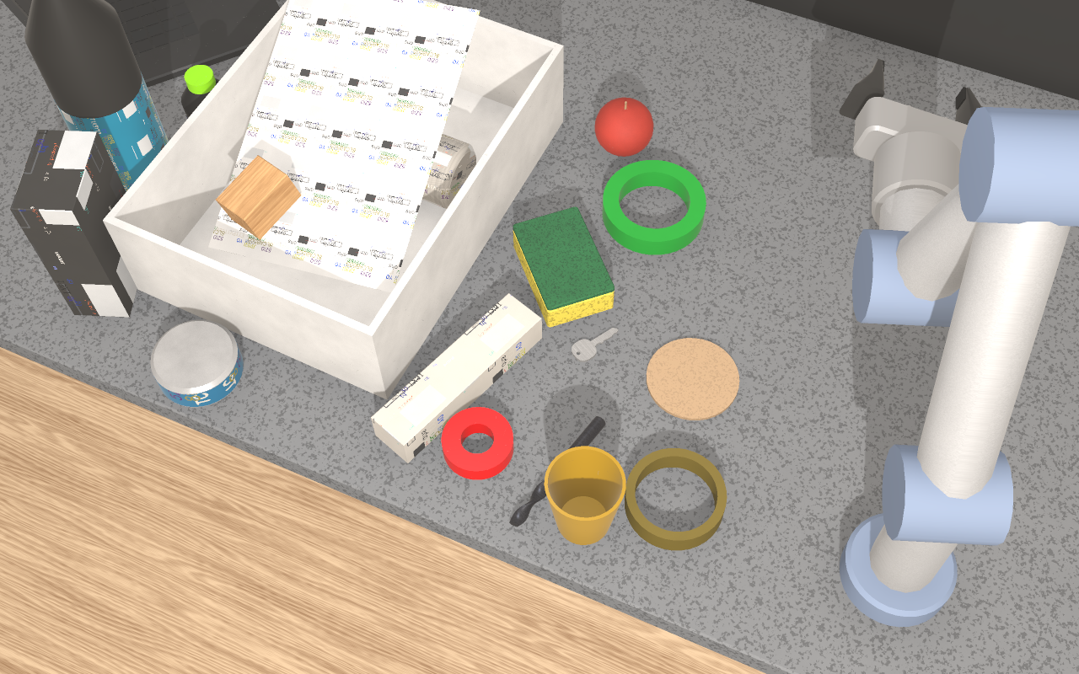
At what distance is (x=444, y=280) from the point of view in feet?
4.11

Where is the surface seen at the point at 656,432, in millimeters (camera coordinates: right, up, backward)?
(113, -93, -1209)

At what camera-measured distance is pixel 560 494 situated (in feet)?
3.76

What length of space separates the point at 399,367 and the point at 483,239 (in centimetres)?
17.8

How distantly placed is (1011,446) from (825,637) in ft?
0.90

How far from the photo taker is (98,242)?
3.917ft

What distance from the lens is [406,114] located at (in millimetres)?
1240

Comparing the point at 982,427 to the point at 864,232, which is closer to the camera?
the point at 982,427

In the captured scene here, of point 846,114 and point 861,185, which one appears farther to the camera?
point 861,185

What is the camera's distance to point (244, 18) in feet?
4.89

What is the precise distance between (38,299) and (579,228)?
568mm

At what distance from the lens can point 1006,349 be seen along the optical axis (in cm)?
85.7

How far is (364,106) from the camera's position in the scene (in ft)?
4.11

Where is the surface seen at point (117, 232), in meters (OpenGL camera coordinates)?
(-0.408, 0.102, -1.207)

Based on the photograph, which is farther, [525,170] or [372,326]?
[525,170]

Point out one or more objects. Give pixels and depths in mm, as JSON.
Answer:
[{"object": "sponge", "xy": [563, 266], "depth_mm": 1266}, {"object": "can", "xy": [196, 363], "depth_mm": 1214}]

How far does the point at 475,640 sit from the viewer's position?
1.89 m

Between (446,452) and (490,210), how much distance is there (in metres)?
0.27
